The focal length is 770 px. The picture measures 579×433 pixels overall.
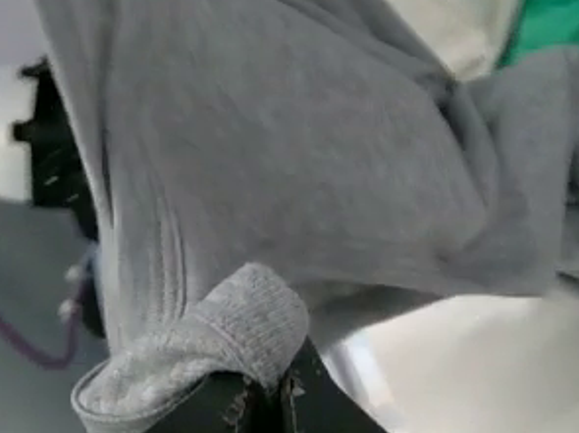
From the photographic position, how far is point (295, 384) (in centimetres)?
10.8

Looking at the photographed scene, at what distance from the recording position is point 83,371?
0.535 m

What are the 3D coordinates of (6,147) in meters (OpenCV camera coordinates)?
(-0.150, -0.037, 0.409)

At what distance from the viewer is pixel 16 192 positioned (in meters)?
0.432

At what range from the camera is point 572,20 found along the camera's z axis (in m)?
0.375

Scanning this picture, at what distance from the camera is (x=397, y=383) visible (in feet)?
1.327

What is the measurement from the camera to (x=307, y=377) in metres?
0.112

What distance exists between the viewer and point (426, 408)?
15.32 inches

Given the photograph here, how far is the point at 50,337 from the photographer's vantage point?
0.572 meters

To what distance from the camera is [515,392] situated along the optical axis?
368mm
